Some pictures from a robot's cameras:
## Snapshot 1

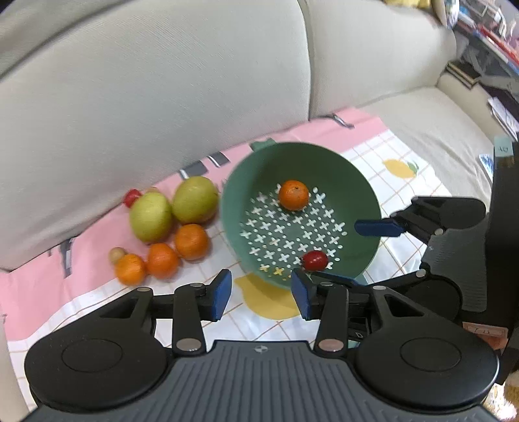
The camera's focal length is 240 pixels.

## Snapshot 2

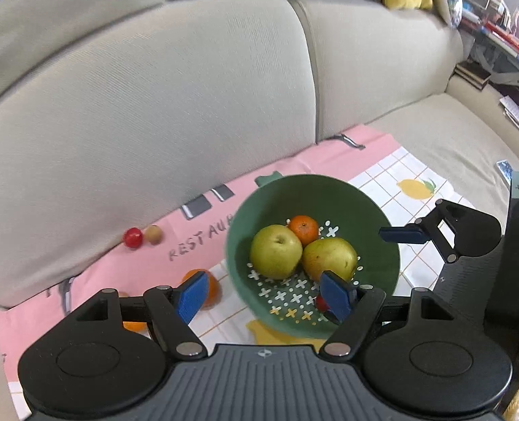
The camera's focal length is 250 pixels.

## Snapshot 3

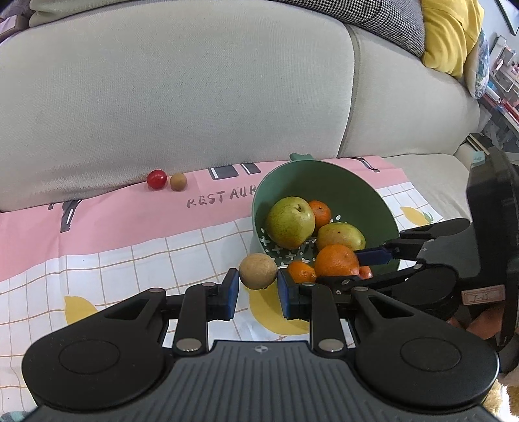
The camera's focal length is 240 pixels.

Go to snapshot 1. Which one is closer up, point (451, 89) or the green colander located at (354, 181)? green colander located at (354, 181)
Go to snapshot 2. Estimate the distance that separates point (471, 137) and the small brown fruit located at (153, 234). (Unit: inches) 31.6
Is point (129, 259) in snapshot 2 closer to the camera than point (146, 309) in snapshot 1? No
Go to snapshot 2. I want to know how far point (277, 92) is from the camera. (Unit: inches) 14.8
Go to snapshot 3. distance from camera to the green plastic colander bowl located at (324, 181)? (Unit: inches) 13.2
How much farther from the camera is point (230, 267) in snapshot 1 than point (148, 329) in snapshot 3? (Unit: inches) 9.9
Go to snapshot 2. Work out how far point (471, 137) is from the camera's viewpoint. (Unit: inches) 19.7
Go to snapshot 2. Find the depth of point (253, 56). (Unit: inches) 12.8
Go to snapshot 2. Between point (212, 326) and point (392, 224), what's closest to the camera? point (212, 326)
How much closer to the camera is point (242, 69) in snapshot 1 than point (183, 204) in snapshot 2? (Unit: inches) 2.3
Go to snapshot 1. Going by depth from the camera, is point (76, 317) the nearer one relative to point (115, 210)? Yes
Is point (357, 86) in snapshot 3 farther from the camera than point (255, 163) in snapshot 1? Yes
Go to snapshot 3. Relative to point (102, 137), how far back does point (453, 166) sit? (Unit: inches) 14.2
